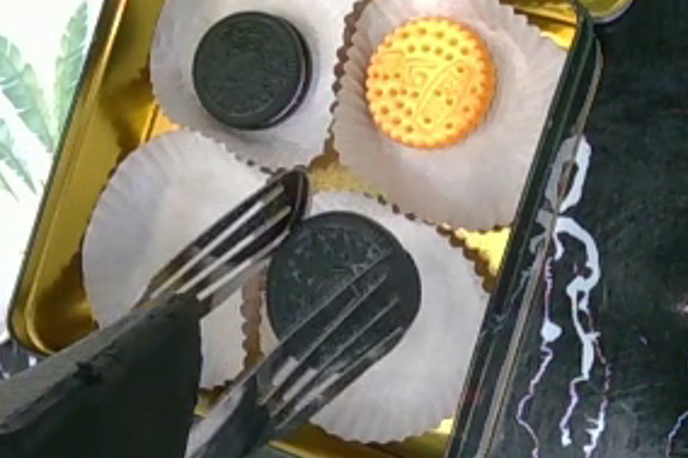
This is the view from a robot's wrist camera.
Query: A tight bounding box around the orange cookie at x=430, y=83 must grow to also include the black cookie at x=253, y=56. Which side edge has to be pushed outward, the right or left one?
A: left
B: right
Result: A
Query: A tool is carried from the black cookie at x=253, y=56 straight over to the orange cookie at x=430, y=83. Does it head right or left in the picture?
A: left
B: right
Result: B
